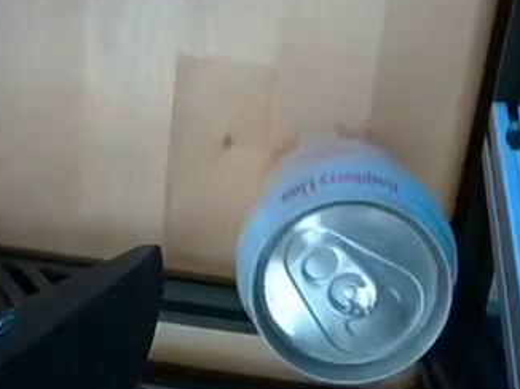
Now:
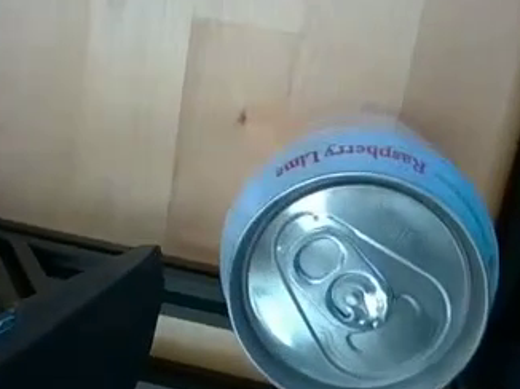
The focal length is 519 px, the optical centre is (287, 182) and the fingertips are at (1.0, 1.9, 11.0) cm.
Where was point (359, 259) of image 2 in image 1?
[352, 262]
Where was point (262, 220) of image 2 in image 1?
[274, 238]
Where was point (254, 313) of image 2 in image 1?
[268, 310]
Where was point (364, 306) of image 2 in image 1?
[358, 299]
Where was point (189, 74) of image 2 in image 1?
[176, 105]
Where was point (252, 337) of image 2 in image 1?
[269, 329]
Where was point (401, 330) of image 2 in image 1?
[386, 316]
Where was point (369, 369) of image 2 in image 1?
[362, 348]
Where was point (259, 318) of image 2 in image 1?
[272, 313]
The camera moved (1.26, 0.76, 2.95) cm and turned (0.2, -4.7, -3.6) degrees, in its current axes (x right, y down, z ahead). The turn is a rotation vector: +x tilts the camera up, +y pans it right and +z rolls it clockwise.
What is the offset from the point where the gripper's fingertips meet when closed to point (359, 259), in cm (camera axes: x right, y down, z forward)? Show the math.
Same point in image 1: (352, 262)
Lens distortion: small
With the camera's turn undone = (352, 262) rotated by (-0.2, 4.7, 3.6) degrees = (390, 270)
Parallax in x = 390 - 359 = 31 px
Pixels from centre = 390 - 287 = 103 px
Depth = (focal length * move right - pixels from centre * move ahead) / parallax = (519 * 1.26 - 103 * 2.95) / 31 = (653.94 - 303.85) / 31 = 350.09 / 31 = 11.3 cm
Right of the camera = (x - centre x) * depth / focal length = (359 - 287) * 11.3 / 519 = 1.6 cm
Down from the camera = (y - centre y) * depth / focal length = (259 - 182) * 11.3 / 519 = 1.7 cm
From the fingertips = (right, down, depth) - fingertips = (1.6, 1.7, 11.3) - (1.0, 1.9, 11.0) = (0.6, -0.2, 0.3) cm
Would closing now pinch that exact spot? yes
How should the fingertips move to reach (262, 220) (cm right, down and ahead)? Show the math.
Same point in image 1: (274, 238)
Lens distortion: small
With the camera's turn undone = (274, 238) rotated by (-0.2, 4.7, 3.6) degrees = (313, 240)
Parallax in x = 313 - 262 = 51 px
Pixels from centre = 313 - 287 = 26 px
Depth = (focal length * move right - pixels from centre * move ahead) / parallax = (519 * 1.26 - 26 * 2.95) / 51 = (653.94 - 76.7) / 51 = 577.24 / 51 = 11.3 cm
Right of the camera = (x - centre x) * depth / focal length = (262 - 287) * 11.3 / 519 = -0.5 cm
Down from the camera = (y - centre y) * depth / focal length = (220 - 182) * 11.3 / 519 = 0.8 cm
From the fingertips = (right, down, depth) - fingertips = (-0.5, 0.8, 11.3) - (1.0, 1.9, 11.0) = (-1.5, -1.1, 0.3) cm
Would closing now pinch that exact spot? maybe
